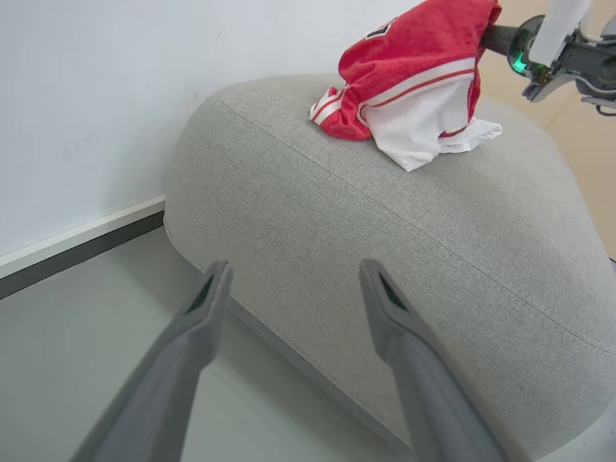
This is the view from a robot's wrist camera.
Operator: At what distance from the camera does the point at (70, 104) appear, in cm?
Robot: Looks like 35.6 cm.
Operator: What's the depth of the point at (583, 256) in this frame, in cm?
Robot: It's roughly 33.3 cm from the lens.
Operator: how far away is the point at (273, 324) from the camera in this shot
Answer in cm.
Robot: It's 39.9 cm away.
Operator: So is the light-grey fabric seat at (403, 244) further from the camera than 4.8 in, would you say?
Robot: Yep.
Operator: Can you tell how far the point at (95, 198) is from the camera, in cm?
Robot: Maybe 45.9 cm.
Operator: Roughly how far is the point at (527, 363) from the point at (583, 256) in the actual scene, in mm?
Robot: Just about 144 mm.
